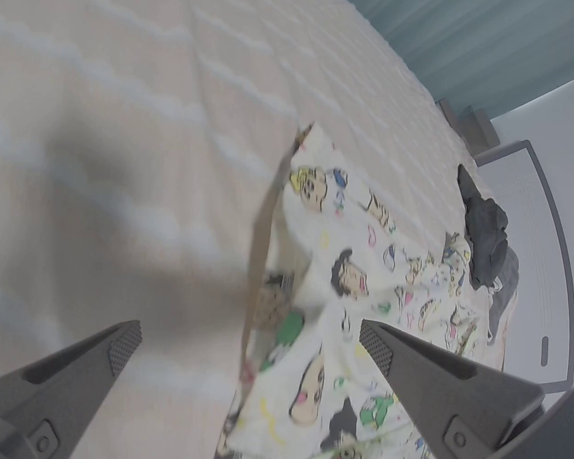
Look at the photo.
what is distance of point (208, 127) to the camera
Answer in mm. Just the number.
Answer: 156
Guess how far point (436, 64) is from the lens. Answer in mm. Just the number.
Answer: 1108
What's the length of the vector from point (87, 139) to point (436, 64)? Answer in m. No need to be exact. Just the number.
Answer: 1.71
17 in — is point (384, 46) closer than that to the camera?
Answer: no
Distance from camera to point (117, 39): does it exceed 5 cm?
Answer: yes
